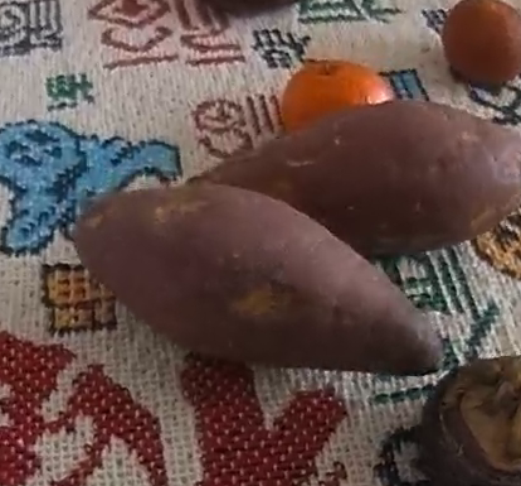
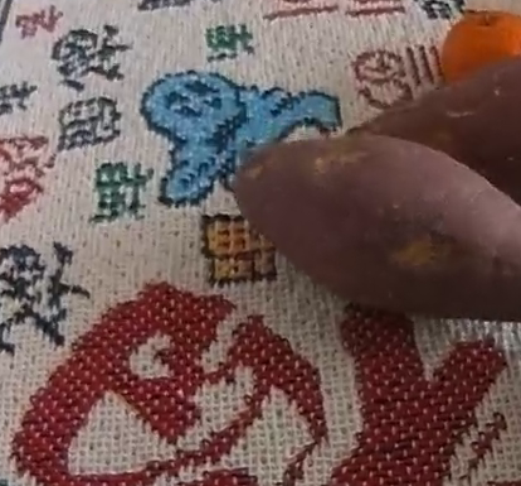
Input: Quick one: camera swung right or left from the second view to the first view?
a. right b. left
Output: a.
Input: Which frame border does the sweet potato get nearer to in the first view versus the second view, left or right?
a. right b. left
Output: b.
